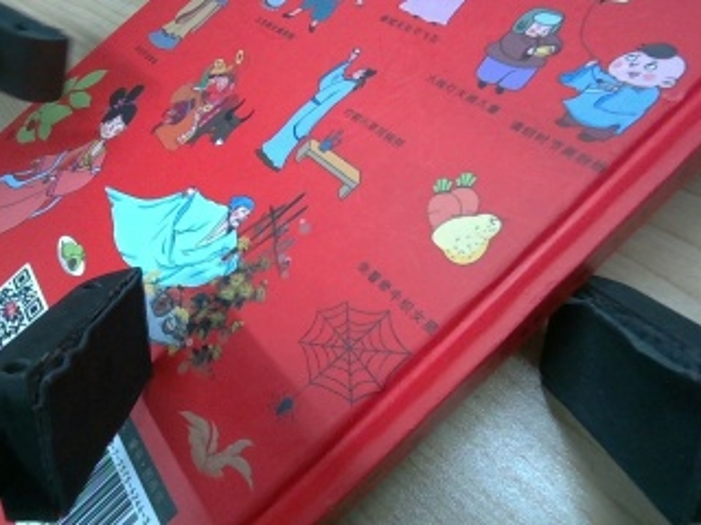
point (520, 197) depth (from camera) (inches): 3.2
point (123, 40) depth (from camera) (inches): 6.3
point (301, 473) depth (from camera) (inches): 2.7
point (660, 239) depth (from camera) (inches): 4.5
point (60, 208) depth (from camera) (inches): 4.8
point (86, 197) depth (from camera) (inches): 4.7
